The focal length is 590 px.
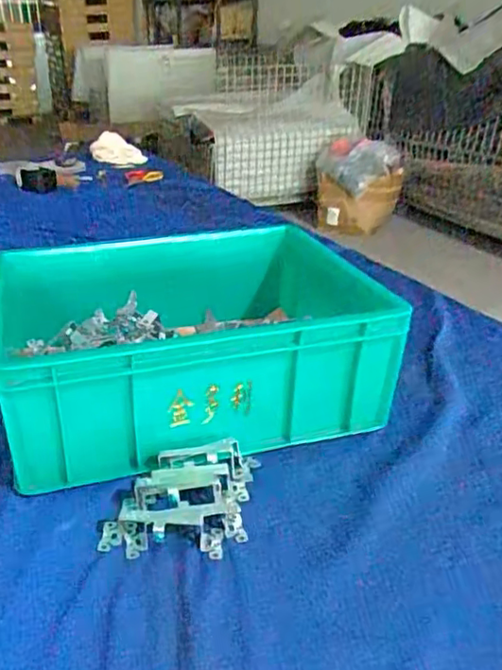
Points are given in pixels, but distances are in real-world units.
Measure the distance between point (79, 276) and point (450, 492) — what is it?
1.669ft

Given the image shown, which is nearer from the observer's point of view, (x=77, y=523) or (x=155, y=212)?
(x=77, y=523)

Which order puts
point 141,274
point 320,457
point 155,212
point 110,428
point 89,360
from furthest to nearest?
1. point 155,212
2. point 141,274
3. point 320,457
4. point 110,428
5. point 89,360

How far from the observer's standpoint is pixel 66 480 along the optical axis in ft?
1.766

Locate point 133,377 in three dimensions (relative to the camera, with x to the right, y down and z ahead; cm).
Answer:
(-10.6, 3.8, 51.9)

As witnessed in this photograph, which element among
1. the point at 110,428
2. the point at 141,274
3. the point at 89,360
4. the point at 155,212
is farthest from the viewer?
the point at 155,212

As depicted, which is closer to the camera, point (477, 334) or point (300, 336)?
point (300, 336)

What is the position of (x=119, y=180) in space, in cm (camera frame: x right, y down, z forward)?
(-37.3, -43.4, 164.7)

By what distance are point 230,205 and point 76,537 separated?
1.225m

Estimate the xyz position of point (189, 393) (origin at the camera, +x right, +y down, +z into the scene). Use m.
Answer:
(-0.060, 0.056, 0.554)

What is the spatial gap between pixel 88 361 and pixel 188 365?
0.305 ft

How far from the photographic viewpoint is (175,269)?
804mm

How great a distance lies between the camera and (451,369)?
765mm

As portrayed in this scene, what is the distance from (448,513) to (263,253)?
0.410 m

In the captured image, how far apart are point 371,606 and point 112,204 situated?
130.8 cm

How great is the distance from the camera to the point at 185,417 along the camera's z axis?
0.566 meters

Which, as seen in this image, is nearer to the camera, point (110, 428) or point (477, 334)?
point (110, 428)

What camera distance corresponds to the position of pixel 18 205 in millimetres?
1533

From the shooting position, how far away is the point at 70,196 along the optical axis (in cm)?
153.4

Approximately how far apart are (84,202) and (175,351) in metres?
1.158

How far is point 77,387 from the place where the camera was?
0.501 metres

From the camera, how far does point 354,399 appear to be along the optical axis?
626 millimetres

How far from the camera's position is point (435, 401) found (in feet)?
2.282
